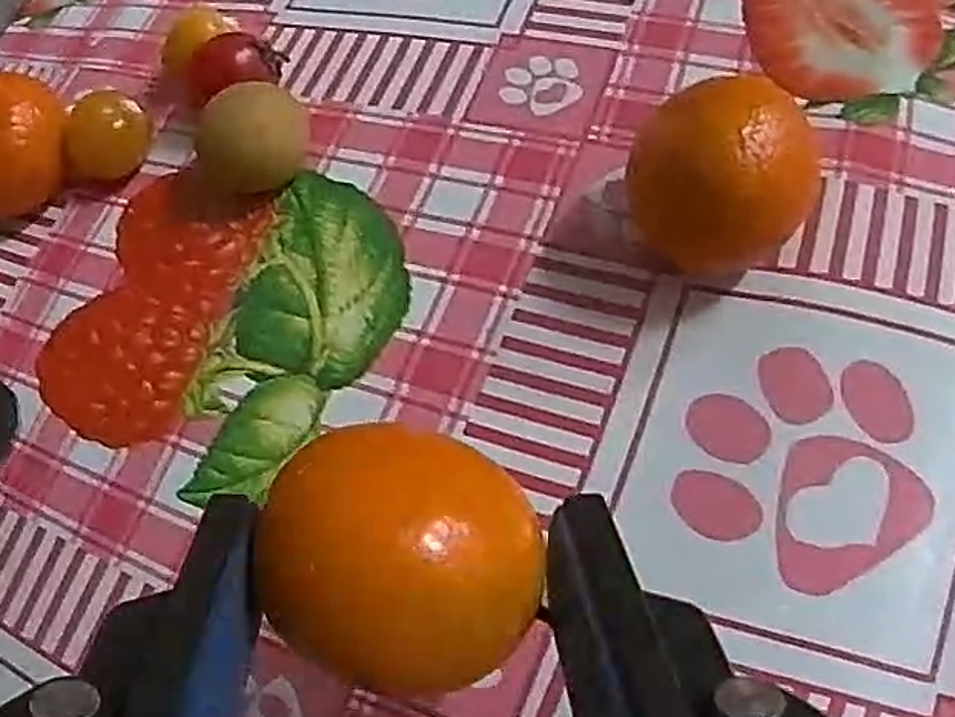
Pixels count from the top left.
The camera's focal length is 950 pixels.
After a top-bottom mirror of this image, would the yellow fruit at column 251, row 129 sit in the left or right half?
Left.
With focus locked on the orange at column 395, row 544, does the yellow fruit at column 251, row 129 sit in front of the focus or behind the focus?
Behind the focus.
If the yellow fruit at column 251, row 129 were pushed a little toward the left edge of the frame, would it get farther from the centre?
Yes.
